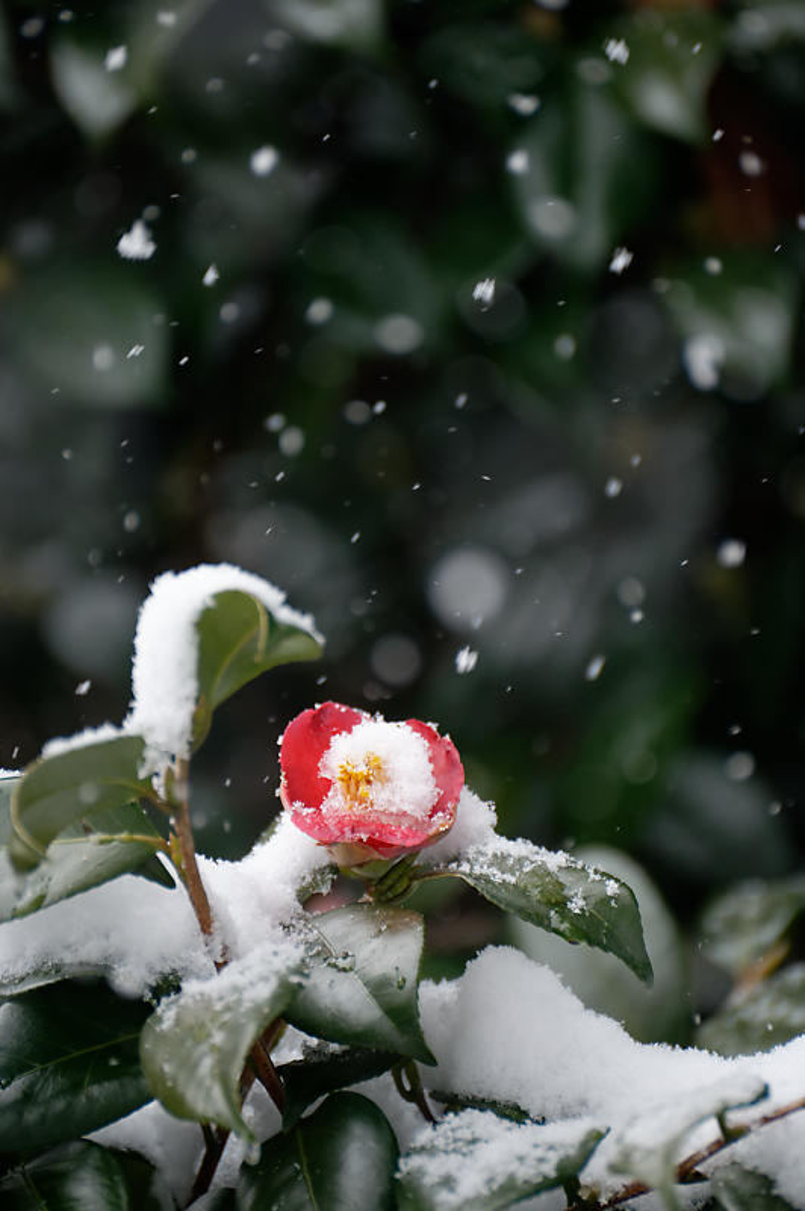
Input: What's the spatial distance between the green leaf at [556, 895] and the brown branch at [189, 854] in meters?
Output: 0.104 m
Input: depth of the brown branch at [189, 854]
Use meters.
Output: 0.466 m
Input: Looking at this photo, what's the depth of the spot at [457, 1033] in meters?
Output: 0.526 m
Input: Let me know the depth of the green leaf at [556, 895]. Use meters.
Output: 0.496 m
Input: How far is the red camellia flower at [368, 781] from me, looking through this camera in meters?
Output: 0.538 m
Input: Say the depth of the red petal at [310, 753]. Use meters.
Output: 0.549 m
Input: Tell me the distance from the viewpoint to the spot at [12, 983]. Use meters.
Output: 0.480 m
